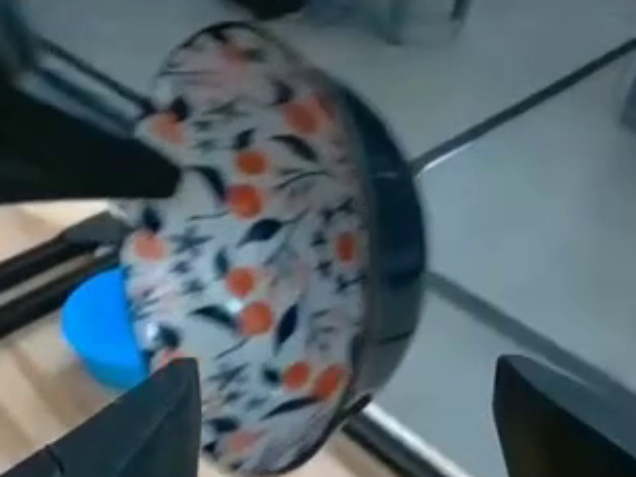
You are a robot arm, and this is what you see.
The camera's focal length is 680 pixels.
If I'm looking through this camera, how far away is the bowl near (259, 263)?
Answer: 0.8 ft.
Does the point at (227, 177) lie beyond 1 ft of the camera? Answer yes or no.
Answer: No.
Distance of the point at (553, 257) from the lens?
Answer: 7.6 ft.
